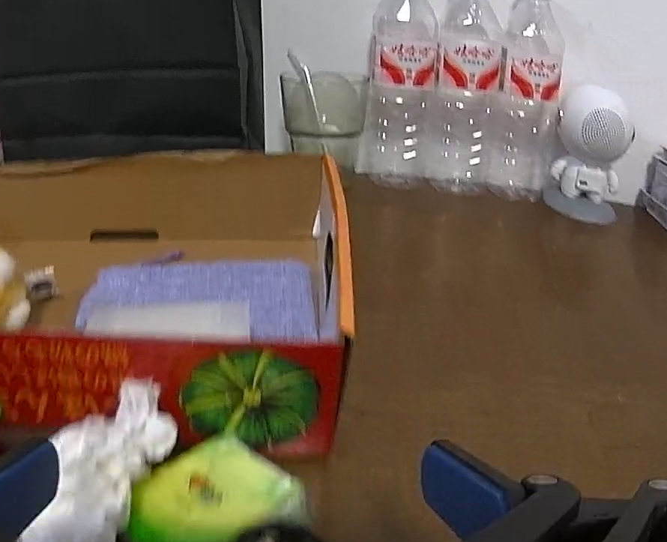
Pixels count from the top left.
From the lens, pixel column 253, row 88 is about 20.1 inches away.
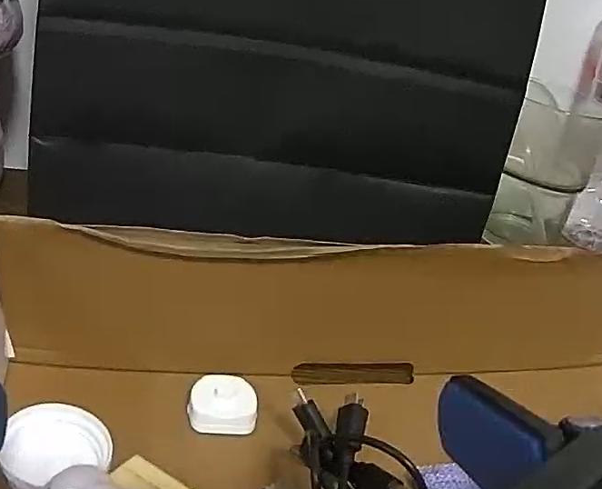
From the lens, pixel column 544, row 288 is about 12.1 inches away.
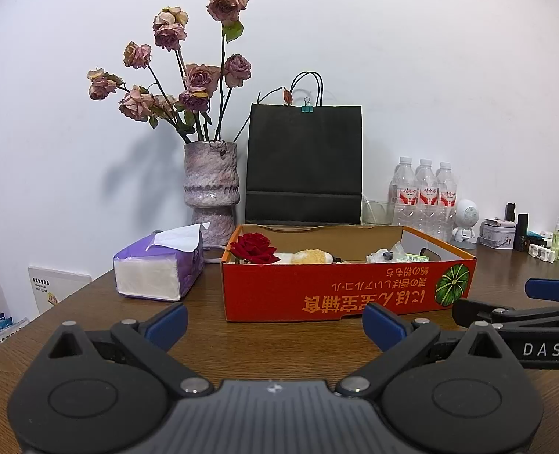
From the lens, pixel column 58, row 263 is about 30.9 inches away.
